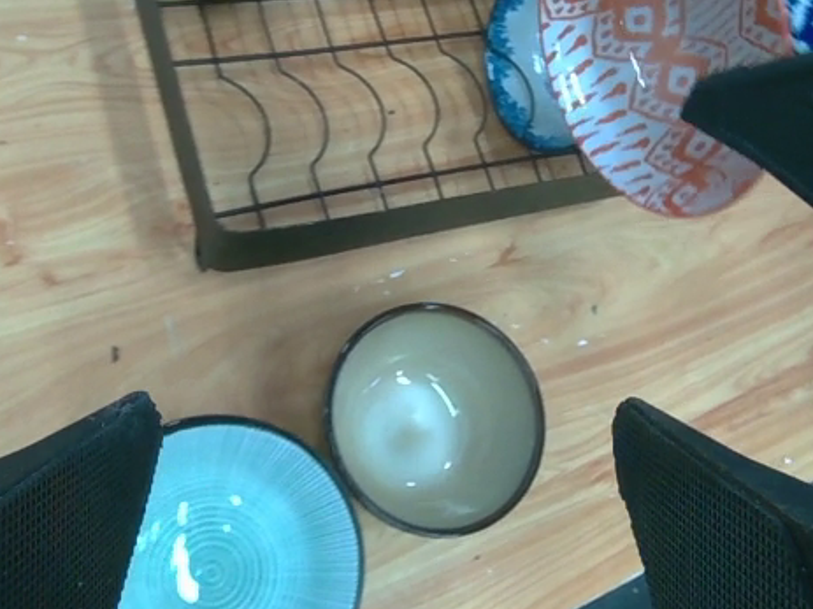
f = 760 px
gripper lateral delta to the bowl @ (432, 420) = 23 millimeters right
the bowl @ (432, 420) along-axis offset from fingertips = 139 millimeters
